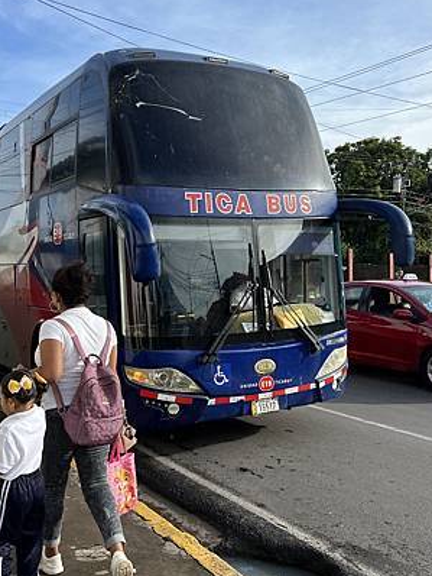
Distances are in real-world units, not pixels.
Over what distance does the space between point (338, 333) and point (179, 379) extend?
1.93 m

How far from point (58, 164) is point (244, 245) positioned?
8.05 ft

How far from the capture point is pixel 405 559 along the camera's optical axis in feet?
14.0

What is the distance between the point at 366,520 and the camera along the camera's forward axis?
4884 mm

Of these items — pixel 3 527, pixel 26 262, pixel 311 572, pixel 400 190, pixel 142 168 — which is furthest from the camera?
pixel 400 190

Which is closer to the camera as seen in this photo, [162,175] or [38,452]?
[38,452]

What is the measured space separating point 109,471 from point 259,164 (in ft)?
12.3

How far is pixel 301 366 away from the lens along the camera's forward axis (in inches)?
257

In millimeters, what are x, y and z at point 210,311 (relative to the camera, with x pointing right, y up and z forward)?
(-53, -210, 6180)

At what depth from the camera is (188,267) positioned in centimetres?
616

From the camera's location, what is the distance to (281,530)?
15.3 feet

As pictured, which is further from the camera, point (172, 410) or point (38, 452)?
point (172, 410)

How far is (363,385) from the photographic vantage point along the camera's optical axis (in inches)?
404

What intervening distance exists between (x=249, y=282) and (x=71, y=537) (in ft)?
9.18

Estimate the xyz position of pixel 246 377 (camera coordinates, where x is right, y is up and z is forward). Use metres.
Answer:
(0.27, -0.78, 6.16)

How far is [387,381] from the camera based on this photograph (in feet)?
34.9

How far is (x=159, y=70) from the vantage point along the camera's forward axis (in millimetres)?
6607

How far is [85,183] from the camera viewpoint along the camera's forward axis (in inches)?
260

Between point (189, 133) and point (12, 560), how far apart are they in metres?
4.15

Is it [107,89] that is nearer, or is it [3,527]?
[3,527]

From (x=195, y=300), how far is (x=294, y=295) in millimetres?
1069

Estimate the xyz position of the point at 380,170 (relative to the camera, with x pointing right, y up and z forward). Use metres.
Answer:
(9.54, 6.84, 39.93)

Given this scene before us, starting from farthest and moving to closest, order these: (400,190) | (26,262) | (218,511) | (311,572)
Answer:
(400,190), (26,262), (218,511), (311,572)
